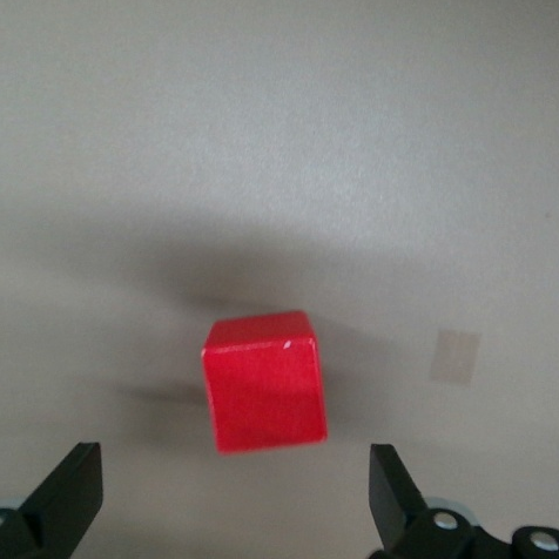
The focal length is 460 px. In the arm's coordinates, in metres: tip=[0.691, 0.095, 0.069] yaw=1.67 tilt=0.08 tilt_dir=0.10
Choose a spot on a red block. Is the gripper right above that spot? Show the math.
Red block: at (263, 377)
Going straight down, the gripper lands at: (242, 409)
Error right in the picture: about 0.010 m
Error up in the picture: about 0.015 m
Picture right, in the arm's axes = (cos(yaw), sin(yaw)) = (cos(1.67), sin(1.67)) = (-0.099, 0.995)
Picture up, in the arm's axes = (-sin(yaw), cos(yaw)) = (-0.995, -0.099)
Move = error right * picture right + error up * picture up = 0.010 * (-0.099, 0.995) + 0.015 * (-0.995, -0.099) = (-0.016, 0.008) m
Goal = tip + move = (0.691, 0.095) + (-0.016, 0.008) = (0.675, 0.103) m
Length of the move = sqrt((-0.016)^2 + 0.008^2) = 0.018 m
Lined up (within 0.02 m)? 0.018 < 0.02, so yes
